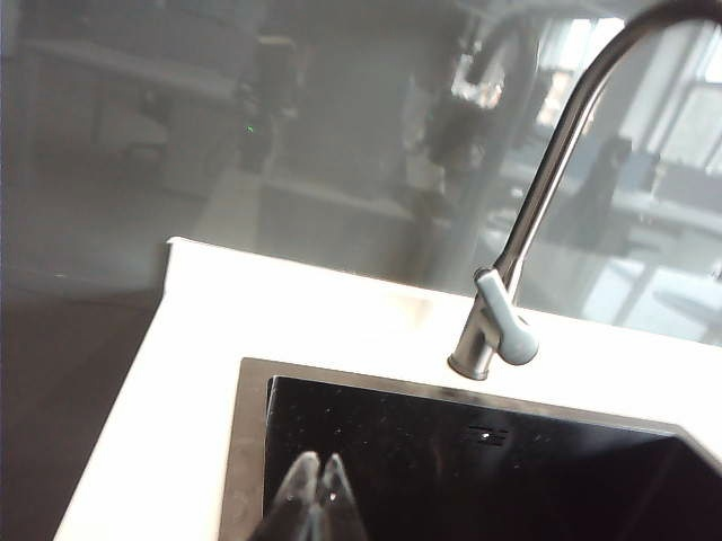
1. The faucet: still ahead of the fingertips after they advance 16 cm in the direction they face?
yes
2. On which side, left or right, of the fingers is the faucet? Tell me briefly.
Right!
